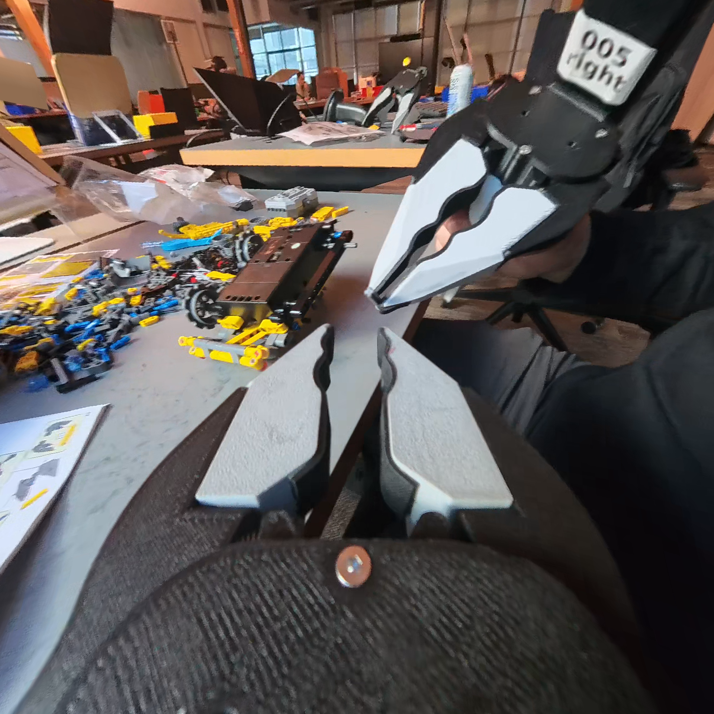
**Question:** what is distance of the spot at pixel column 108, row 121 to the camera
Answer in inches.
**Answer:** roughly 62.5in

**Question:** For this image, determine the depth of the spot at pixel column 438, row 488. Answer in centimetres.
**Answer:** roughly 6.6cm

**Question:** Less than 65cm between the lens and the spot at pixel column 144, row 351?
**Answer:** yes

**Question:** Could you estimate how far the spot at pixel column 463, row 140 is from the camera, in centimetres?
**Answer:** roughly 16.5cm

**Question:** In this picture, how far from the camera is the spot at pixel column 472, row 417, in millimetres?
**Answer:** roughly 83mm

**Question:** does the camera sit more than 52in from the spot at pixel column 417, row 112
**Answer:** no

